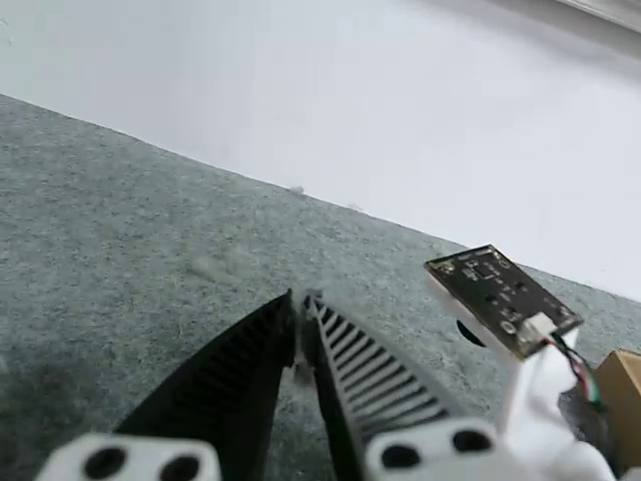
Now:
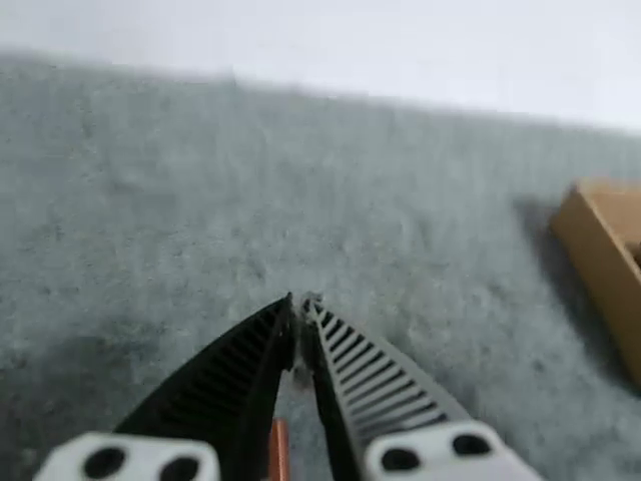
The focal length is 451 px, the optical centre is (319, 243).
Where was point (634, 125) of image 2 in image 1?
out of view
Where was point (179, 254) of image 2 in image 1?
hidden
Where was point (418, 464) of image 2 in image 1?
on the gripper
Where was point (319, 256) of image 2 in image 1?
hidden
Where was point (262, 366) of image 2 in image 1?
on the gripper
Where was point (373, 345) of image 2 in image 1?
on the gripper
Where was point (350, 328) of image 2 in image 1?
on the gripper
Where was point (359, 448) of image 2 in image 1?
on the gripper
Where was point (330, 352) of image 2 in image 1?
on the gripper
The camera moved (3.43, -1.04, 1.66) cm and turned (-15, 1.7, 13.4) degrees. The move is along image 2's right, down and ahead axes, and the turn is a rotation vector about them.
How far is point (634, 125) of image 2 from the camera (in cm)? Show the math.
Same point in image 1: out of view, so can't triangulate
Estimated depth ≈ 48.4 cm
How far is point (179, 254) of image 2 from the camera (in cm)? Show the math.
Same point in image 1: hidden, so can't triangulate
Estimated depth ≈ 24.9 cm
